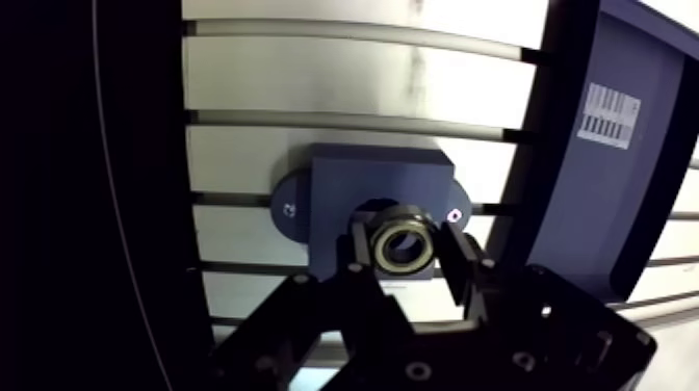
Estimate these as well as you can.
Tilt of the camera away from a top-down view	25°
